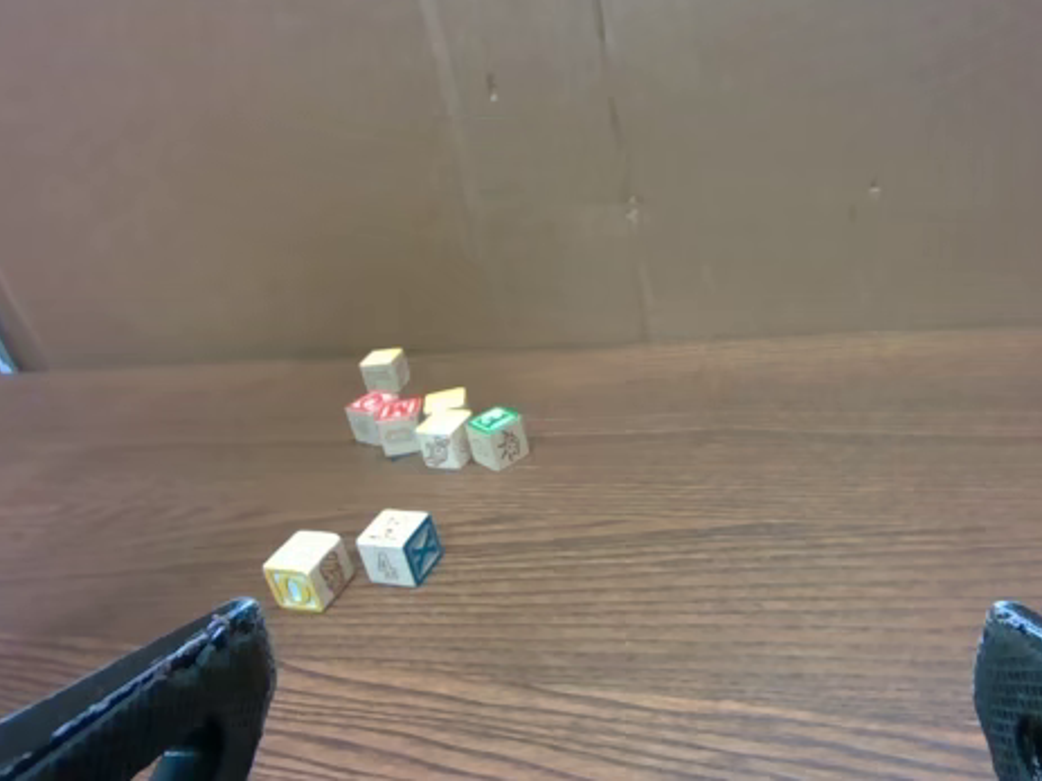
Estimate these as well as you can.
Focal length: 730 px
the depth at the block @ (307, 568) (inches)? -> Around 15.2 inches
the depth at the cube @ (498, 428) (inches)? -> Around 19.3 inches
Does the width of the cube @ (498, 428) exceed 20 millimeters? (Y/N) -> Y
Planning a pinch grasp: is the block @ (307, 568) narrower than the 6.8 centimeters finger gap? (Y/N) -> Y
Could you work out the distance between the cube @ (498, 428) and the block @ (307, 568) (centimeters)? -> Around 15.0 centimeters
